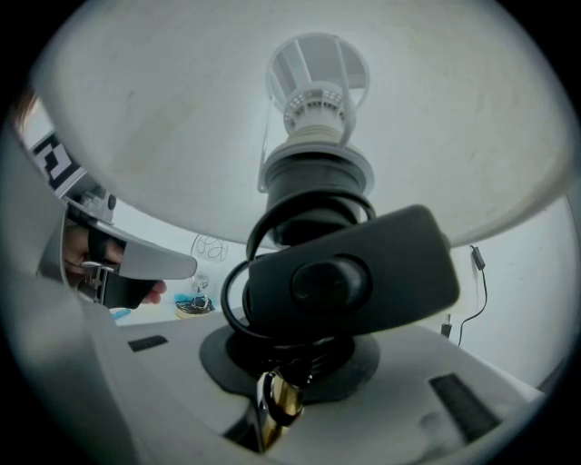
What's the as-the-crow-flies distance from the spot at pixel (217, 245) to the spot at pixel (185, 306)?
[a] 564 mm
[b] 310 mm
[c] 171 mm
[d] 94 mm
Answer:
b
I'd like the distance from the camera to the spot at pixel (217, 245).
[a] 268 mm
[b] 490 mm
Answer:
b
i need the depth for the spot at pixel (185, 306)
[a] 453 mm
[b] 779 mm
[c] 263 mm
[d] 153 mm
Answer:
a
